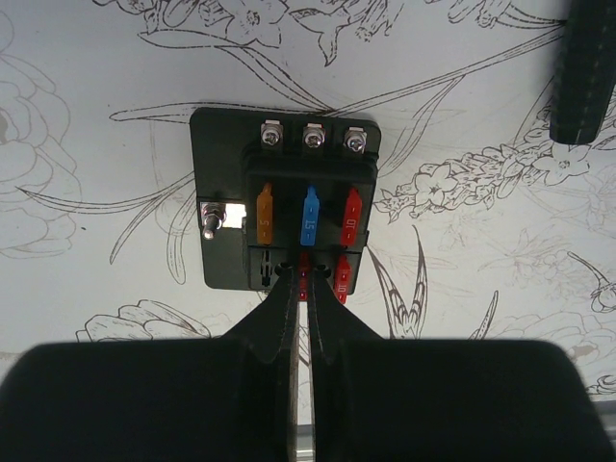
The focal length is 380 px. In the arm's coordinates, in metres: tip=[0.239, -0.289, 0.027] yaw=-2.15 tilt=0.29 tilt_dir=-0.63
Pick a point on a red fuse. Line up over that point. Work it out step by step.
Red fuse: pixel (353, 201)
Where the gripper would land: (292, 265)
Error right in the picture ≈ 0.022 m
Error up in the picture ≈ 0.034 m
Picture right, in the arm's axes = (cos(yaw), sin(yaw)) = (cos(-2.15), sin(-2.15)) = (-0.547, -0.837)
Picture up, in the arm's axes = (-sin(yaw), cos(yaw)) = (0.837, -0.547)
Move = error right × picture right + error up × picture up = 0.022 × (-0.547, -0.837) + 0.034 × (0.837, -0.547) = (0.016, -0.037) m
New position = tip + move = (0.239, -0.289) + (0.016, -0.037) = (0.255, -0.326) m
Distance to move = √(0.016² + (-0.037)²) = 0.040 m
Lined up before the move (within 0.02 m)? 0.040 ≥ 0.02, so no
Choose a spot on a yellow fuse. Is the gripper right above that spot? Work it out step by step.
Yellow fuse: pixel (264, 201)
Where the gripper would land: (292, 265)
Error right in the picture ≈ -0.009 m
Error up in the picture ≈ 0.034 m
Picture right, in the arm's axes = (cos(yaw), sin(yaw)) = (cos(-2.15), sin(-2.15)) = (-0.547, -0.837)
Picture up, in the arm's axes = (-sin(yaw), cos(yaw)) = (0.837, -0.547)
Move = error right × picture right + error up × picture up = -0.009 × (-0.547, -0.837) + 0.034 × (0.837, -0.547) = (0.033, -0.011) m
New position = tip + move = (0.239, -0.289) + (0.033, -0.011) = (0.272, -0.300) m
Distance to move = √(0.033² + (-0.011)²) = 0.035 m
Lined up (within 0.02 m)? 0.035 ≥ 0.02, so no
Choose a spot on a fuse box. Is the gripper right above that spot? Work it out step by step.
Fuse box: pixel (285, 180)
Where the gripper would land: (292, 265)
Error right in the picture ≈ -0.002 m
Error up in the picture ≈ 0.039 m
Picture right, in the arm's axes = (cos(yaw), sin(yaw)) = (cos(-2.15), sin(-2.15)) = (-0.547, -0.837)
Picture up, in the arm's axes = (-sin(yaw), cos(yaw)) = (0.837, -0.547)
Move = error right × picture right + error up × picture up = -0.002 × (-0.547, -0.837) + 0.039 × (0.837, -0.547) = (0.034, -0.020) m
New position = tip + move = (0.239, -0.289) + (0.034, -0.020) = (0.273, -0.309) m
Distance to move = √(0.034² + (-0.020)²) = 0.039 m
Lined up (within 0.02 m)? 0.039 ≥ 0.02, so no
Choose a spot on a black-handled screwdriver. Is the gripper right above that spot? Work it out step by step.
Black-handled screwdriver: pixel (584, 77)
Where the gripper would land: (292, 265)
Error right in the picture ≈ 0.092 m
Error up in the picture ≈ 0.073 m
Picture right, in the arm's axes = (cos(yaw), sin(yaw)) = (cos(-2.15), sin(-2.15)) = (-0.547, -0.837)
Picture up, in the arm's axes = (-sin(yaw), cos(yaw)) = (0.837, -0.547)
Move = error right × picture right + error up × picture up = 0.092 × (-0.547, -0.837) + 0.073 × (0.837, -0.547) = (0.011, -0.117) m
New position = tip + move = (0.239, -0.289) + (0.011, -0.117) = (0.250, -0.406) m
Distance to move = √(0.011² + (-0.117)²) = 0.118 m
Lined up (within 0.02 m)? 0.118 ≥ 0.02, so no
